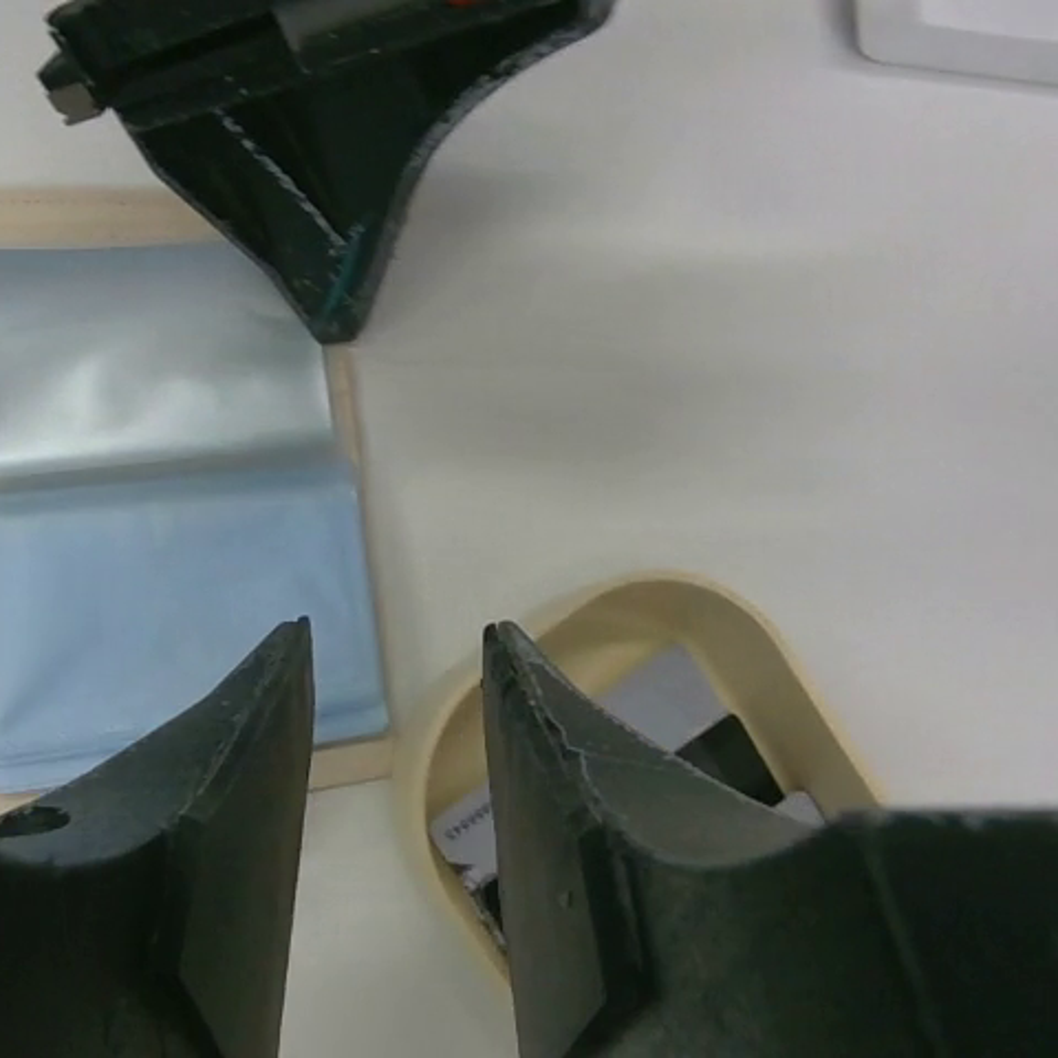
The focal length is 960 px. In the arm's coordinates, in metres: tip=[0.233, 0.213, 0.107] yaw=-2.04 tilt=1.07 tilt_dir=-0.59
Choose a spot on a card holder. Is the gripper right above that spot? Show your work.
Card holder: pixel (139, 397)
Going straight down, the gripper lands at: (313, 661)
Gap right in the picture: about -0.046 m
Gap up in the picture: about 0.067 m
Picture right, in the arm's axes = (cos(yaw), sin(yaw)) = (cos(-2.04), sin(-2.04)) = (-0.452, -0.892)
Picture up, in the arm's axes = (-sin(yaw), cos(yaw)) = (0.892, -0.452)
Move = gap right * picture right + gap up * picture up = -0.046 * (-0.452, -0.892) + 0.067 * (0.892, -0.452) = (0.081, 0.011) m
Goal = tip + move = (0.233, 0.213) + (0.081, 0.011) = (0.314, 0.224) m
Length of the move = sqrt(0.081^2 + 0.011^2) = 0.082 m
Lined up (within 0.02 m)? 0.082 >= 0.02, so no
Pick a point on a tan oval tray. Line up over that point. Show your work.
Tan oval tray: pixel (640, 616)
Going straight down, the gripper lands at: (313, 661)
Gap right in the picture: about 0.084 m
Gap up in the picture: about 0.013 m
Picture right, in the arm's axes = (cos(yaw), sin(yaw)) = (cos(-2.04), sin(-2.04)) = (-0.452, -0.892)
Picture up, in the arm's axes = (-sin(yaw), cos(yaw)) = (0.892, -0.452)
Move = gap right * picture right + gap up * picture up = 0.084 * (-0.452, -0.892) + 0.013 * (0.892, -0.452) = (-0.026, -0.081) m
Goal = tip + move = (0.233, 0.213) + (-0.026, -0.081) = (0.207, 0.132) m
Length of the move = sqrt((-0.026)^2 + (-0.081)^2) = 0.085 m
Lined up before moving (within 0.02 m)? 0.085 >= 0.02, so no
